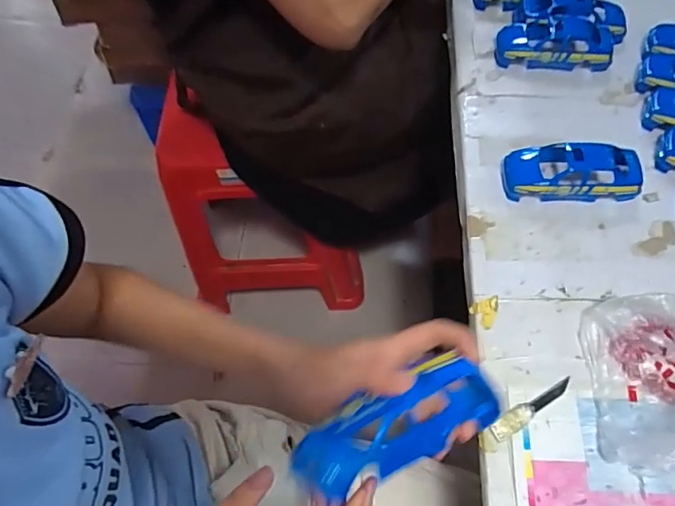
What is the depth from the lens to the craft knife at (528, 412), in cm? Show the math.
Opposite edges: (492, 438), (567, 375)
True size across the view ≈ 7.7 cm
Size in the image = √((567 - 492)² + (438 - 375)²) = 98 px
Focal length ≈ 500 px
Distance from the camera = focal length × true size / size in the image = 500 × 7.7 / 98 = 39.3 cm
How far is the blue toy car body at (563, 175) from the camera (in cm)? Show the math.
Opposite edges: (501, 171), (642, 171)
True size across the view ≈ 13.6 cm
Size in the image = 642 - 501 = 141 px
Distance from the camera = focal length × true size / size in the image = 500 × 13.6 / 141 = 48.2 cm
